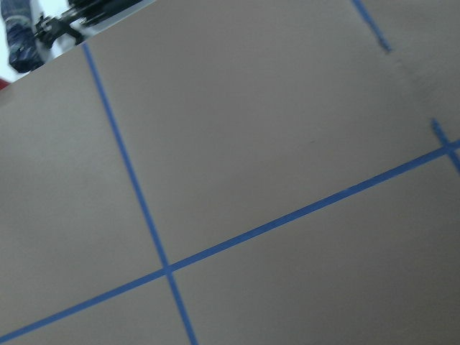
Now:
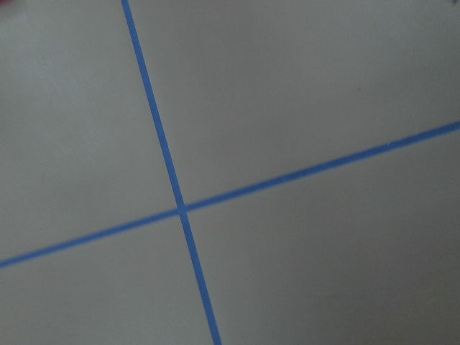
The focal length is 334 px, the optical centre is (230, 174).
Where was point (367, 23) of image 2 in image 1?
[319, 51]
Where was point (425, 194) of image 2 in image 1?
[387, 213]
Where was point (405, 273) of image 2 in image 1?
[374, 292]
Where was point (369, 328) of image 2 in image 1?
out of view
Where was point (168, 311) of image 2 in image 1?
out of view
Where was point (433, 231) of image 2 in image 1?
[397, 249]
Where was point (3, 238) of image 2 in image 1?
out of view
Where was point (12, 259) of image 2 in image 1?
out of view
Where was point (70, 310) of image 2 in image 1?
out of view
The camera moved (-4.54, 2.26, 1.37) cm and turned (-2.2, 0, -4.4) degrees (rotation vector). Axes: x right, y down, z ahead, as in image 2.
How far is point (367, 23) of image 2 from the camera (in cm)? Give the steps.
Same point in image 1: (319, 51)
Lens distortion: small
Without the rotation = (319, 51) rotated by (2.2, 0, 4.4) degrees = (330, 44)
Disparity in x = 330 − 367 = -37 px
Pixels from centre = 330 − 230 = 100 px
Depth = (focal length × move right − pixels from centre × move ahead) ÷ disparity = (334 × (-4.54) − 100 × 1.37) ÷ (-37) = (-1516.36 − 137) ÷ (-37) = -1653.36 ÷ (-37) = 44.7 cm
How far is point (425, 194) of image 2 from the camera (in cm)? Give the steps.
Same point in image 1: (387, 213)
Lens distortion: small
Without the rotation = (387, 213) rotated by (2.2, 0, 4.4) degrees = (383, 212)
Disparity in x = 383 − 425 = -42 px
Pixels from centre = 383 − 230 = 153 px
Depth = (focal length × move right − pixels from centre × move ahead) ÷ disparity = (334 × (-4.54) − 153 × 1.37) ÷ (-42) = (-1516.36 − 209.61) ÷ (-42) = -1725.97 ÷ (-42) = 41.1 cm
